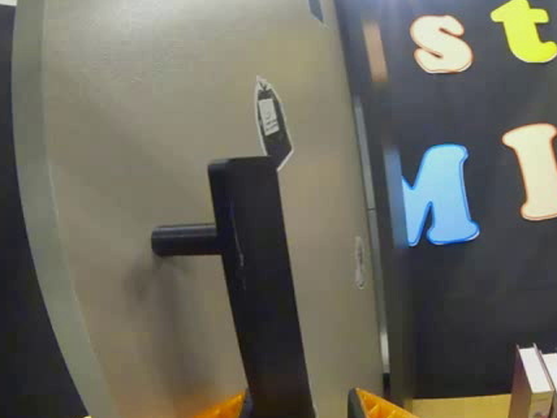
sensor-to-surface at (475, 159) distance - 107.7 centimetres
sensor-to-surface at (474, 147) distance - 107.9 centimetres
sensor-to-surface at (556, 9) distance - 95.0 centimetres
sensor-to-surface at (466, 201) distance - 108.8 centimetres
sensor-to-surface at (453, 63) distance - 108.7 centimetres
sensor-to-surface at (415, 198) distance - 113.9 centimetres
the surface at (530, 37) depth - 99.7 centimetres
